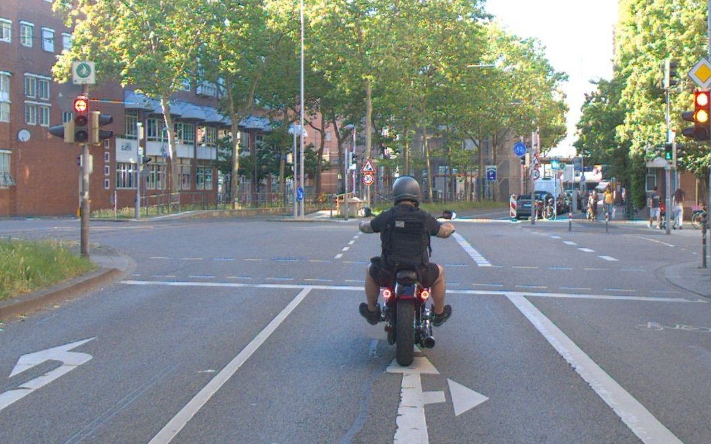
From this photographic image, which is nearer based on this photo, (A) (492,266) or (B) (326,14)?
(A) (492,266)

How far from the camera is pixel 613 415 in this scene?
24.4ft

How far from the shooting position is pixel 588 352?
10.2 metres

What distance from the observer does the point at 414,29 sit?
2232 inches

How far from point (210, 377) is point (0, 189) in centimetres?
6751

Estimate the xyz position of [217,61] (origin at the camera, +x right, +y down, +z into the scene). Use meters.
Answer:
(-8.54, -9.53, 68.58)

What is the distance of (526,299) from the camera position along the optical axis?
15008 mm

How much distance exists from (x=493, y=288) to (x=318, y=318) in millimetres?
4401

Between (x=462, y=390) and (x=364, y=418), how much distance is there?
4.22 ft

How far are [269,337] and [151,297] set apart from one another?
184 inches

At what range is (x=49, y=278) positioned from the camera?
15285 millimetres

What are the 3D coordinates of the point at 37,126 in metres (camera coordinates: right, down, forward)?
(-21.78, -6.26, 76.95)

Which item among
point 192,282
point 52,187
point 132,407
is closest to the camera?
point 132,407

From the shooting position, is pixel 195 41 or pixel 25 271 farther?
pixel 195 41

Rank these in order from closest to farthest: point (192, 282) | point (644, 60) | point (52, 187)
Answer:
point (192, 282) → point (644, 60) → point (52, 187)

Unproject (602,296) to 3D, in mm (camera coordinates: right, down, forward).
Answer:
(3517, 1014, 15508)

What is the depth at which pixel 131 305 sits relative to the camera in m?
14.5

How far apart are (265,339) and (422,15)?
2035 inches

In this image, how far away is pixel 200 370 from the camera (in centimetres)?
939

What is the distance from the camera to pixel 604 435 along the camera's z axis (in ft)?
22.4

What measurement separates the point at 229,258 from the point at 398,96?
49404 mm

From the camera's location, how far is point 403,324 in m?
9.19

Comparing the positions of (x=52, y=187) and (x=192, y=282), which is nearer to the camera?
(x=192, y=282)
